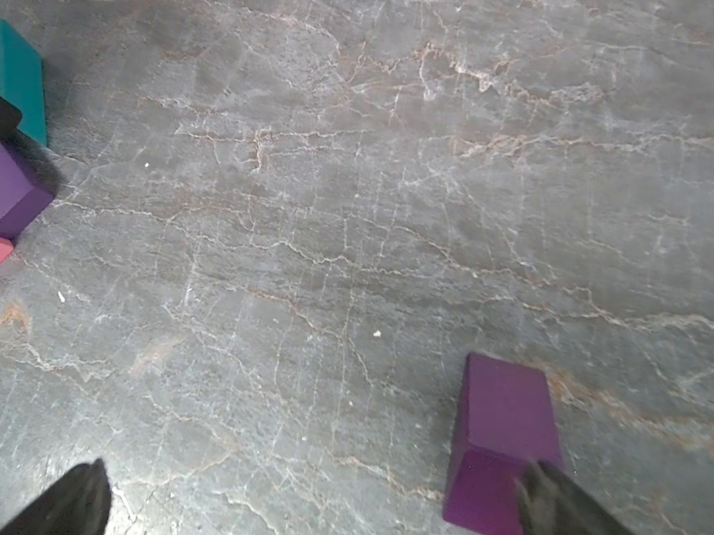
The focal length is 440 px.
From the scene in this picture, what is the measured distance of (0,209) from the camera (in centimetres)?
19.5

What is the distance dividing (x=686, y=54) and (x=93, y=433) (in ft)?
0.988

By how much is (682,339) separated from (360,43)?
18.0 cm

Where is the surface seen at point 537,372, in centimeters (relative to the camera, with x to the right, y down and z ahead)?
(6.8, 3.7, 18.1)

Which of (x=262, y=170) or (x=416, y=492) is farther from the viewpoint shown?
(x=262, y=170)

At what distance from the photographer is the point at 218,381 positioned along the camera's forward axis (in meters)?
0.187

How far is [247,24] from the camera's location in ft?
0.730

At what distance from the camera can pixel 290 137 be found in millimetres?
208

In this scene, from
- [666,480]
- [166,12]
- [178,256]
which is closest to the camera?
[666,480]

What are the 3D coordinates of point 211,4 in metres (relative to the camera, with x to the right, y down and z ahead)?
(-0.081, -0.135, 0.227)

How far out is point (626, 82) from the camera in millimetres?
203

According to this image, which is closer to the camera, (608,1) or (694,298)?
(694,298)

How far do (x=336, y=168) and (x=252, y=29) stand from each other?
0.090m

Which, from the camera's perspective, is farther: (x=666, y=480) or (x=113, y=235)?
(x=113, y=235)

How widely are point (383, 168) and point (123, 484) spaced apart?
16.8cm

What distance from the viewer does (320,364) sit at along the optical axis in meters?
0.187

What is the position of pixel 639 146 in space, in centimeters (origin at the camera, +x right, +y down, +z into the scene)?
(11.8, -4.9, 19.7)

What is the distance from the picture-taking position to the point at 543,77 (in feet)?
0.675

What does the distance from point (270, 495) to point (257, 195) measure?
11.9cm

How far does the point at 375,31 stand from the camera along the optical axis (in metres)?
0.217

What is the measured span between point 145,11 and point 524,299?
9.47 inches

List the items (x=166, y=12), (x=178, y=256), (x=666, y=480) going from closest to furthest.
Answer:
(x=666, y=480), (x=178, y=256), (x=166, y=12)

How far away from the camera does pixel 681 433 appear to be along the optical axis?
0.176 m
